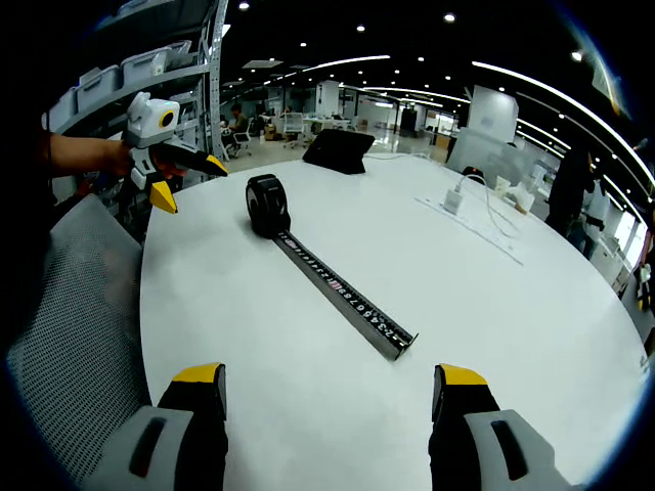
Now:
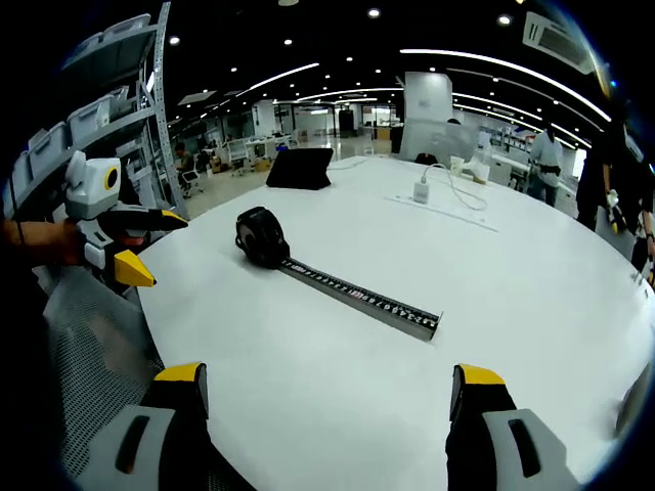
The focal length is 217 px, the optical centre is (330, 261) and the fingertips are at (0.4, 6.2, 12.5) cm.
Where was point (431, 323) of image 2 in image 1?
[402, 342]
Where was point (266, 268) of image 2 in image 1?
[262, 236]
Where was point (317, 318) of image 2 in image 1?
[287, 297]
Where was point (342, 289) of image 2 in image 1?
[323, 276]
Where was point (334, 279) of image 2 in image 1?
[319, 263]
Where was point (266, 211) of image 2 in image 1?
[275, 179]
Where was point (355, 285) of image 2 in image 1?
[337, 275]
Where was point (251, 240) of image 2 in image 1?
[254, 205]
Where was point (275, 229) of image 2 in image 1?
[277, 199]
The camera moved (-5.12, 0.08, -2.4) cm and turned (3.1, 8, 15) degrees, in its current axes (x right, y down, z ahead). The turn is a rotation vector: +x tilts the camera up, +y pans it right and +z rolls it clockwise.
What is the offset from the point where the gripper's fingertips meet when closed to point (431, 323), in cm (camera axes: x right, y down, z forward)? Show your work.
In image 1: (402, 342)
Lens distortion: too large to triangulate
Estimated depth ≈ 20.9 cm
Right of the camera ≈ 10.9 cm
Down from the camera ≈ 6.7 cm
From the fingertips = (right, down, depth) - fingertips = (10.9, 6.7, 20.9) - (0.4, 6.2, 12.5) = (10.5, 0.5, 8.4) cm
Is that point where the fingertips would close? no
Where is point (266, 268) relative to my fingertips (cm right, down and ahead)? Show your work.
In image 1: (262, 236)
Lens distortion: small
Corrected for the turn = (262, 236) rotated by (-3.1, -8, -15) degrees = (225, 270)
Shift in x = 225 - 266 = -41 px
Pixels from centre = 225 - 330 = -105 px
Depth = (focal length · move right - pixels from centre · move ahead) / shift = (217 · (-5.12) - (-105) · (-2.4)) / (-41) = (-1111.04 - 252) / (-41) = -1363.04 / (-41) = 33.2 cm
Right of the camera ≈ -10.1 cm
Down from the camera ≈ 1.2 cm
From the fingertips = (right, down, depth) - fingertips = (-10.1, 1.2, 33.2) - (0.4, 6.2, 12.5) = (-10.5, -5.0, 20.7) cm
Is that point where the fingertips would close? no
